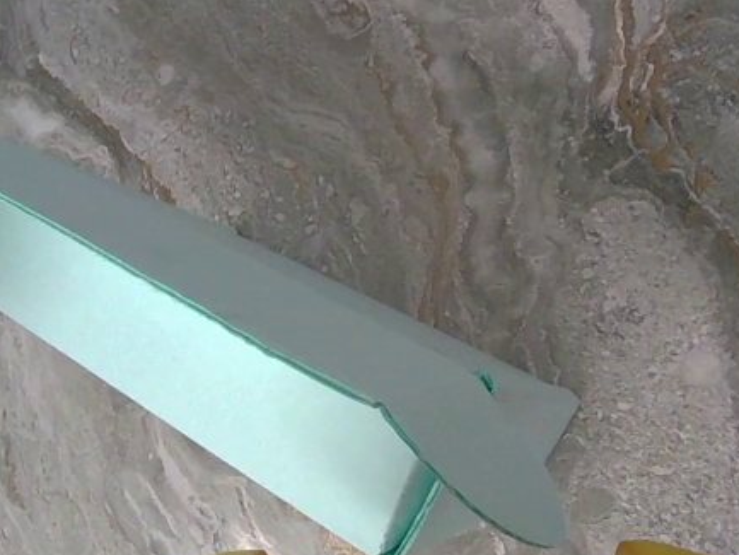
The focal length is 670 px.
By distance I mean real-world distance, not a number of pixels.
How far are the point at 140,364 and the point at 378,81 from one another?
0.162 metres

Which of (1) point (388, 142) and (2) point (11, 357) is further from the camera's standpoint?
(2) point (11, 357)

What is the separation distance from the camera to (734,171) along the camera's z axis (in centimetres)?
20.7

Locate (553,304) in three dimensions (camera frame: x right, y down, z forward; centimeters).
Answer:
(6.3, 0.9, 22.3)

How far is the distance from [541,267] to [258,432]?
4.95 inches

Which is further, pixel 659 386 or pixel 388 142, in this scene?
pixel 388 142

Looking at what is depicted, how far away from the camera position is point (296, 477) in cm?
13.6

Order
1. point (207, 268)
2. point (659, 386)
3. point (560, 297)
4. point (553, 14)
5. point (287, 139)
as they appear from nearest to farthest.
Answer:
point (207, 268)
point (659, 386)
point (560, 297)
point (553, 14)
point (287, 139)

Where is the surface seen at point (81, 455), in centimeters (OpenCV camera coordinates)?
(-12.5, 7.8, 29.7)

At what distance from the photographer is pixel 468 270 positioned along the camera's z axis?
239 mm

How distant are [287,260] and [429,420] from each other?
17.2 centimetres

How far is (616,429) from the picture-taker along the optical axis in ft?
0.675

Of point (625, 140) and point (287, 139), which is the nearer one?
point (625, 140)

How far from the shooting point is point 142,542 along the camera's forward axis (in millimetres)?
274

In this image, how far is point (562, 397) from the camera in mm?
211

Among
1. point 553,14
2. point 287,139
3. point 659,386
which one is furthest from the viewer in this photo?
point 287,139

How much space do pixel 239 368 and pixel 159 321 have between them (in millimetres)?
25

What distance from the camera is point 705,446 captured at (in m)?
0.193

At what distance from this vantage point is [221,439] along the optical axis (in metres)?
0.146

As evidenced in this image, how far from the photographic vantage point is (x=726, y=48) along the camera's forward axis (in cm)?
21.7

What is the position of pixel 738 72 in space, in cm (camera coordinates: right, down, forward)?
(12.2, -6.8, 21.3)

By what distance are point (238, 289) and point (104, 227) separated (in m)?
0.033

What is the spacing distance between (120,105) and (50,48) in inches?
2.49
